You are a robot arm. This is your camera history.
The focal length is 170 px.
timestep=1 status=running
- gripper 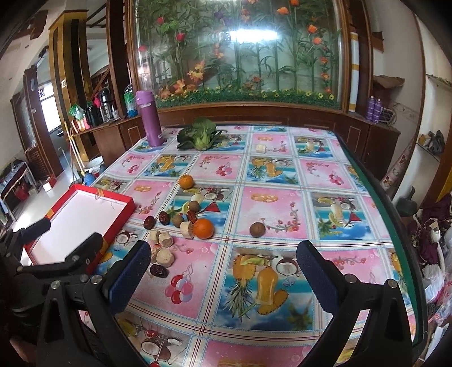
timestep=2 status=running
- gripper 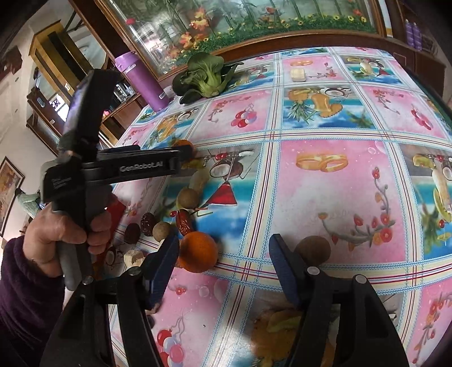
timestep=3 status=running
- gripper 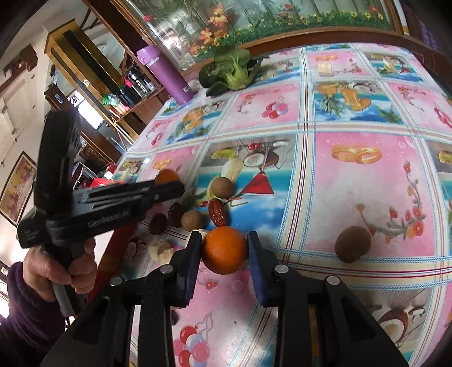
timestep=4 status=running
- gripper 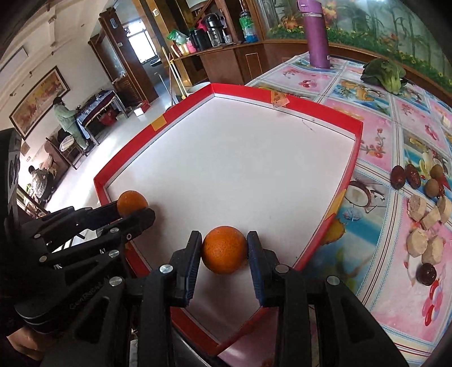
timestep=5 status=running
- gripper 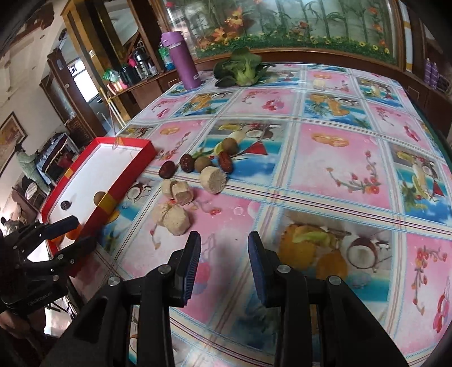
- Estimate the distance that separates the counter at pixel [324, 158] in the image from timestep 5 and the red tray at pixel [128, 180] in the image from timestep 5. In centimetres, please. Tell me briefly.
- roughly 27.7 cm
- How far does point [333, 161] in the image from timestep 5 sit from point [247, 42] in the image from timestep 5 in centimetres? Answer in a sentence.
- They're about 129.6 cm apart.
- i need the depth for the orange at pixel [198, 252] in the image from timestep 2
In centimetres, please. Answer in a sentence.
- I'd say 12.2 cm.
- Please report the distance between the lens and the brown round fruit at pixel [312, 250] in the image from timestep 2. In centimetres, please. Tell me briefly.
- About 9.7 cm from the camera.
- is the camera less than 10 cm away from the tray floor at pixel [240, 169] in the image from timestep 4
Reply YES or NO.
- NO
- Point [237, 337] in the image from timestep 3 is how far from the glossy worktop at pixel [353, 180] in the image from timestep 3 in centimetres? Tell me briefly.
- Best guess: 15.6 cm.
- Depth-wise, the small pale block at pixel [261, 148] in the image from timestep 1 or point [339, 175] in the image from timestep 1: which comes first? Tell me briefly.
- Going with point [339, 175] in the image from timestep 1.
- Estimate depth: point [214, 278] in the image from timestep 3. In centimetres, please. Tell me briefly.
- Maybe 13.4 cm.
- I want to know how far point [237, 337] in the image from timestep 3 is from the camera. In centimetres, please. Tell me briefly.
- Approximately 9.5 cm.
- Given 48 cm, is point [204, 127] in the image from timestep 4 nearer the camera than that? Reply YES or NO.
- YES
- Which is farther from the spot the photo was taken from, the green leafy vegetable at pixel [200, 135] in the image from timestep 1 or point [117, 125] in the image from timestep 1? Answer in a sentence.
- That would be point [117, 125] in the image from timestep 1.
